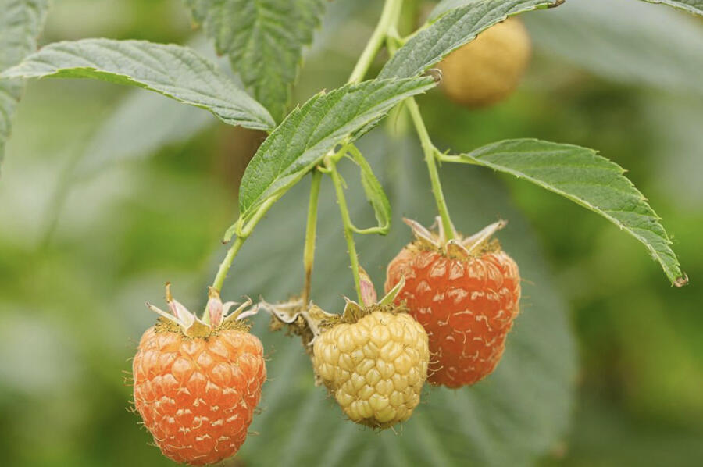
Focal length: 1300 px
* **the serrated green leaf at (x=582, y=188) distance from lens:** 18 cm.
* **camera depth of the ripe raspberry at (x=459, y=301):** 20 cm.
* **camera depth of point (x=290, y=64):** 21 cm.
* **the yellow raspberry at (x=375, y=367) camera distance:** 19 cm.
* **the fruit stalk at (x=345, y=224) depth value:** 20 cm.
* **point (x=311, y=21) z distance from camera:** 21 cm.
